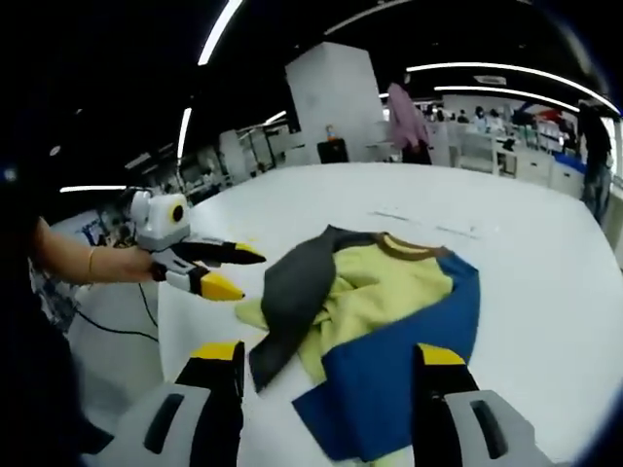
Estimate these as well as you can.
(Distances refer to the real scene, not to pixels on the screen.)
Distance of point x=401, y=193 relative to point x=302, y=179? Around 65.1 cm
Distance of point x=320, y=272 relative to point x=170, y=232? Around 21.2 cm
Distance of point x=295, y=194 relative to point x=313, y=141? Around 262.0 cm
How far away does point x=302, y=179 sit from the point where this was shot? Around 109.5 cm
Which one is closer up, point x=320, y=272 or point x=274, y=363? Point x=274, y=363
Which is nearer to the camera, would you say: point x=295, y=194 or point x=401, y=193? Point x=401, y=193
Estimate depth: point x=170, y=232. Around 20.8 cm
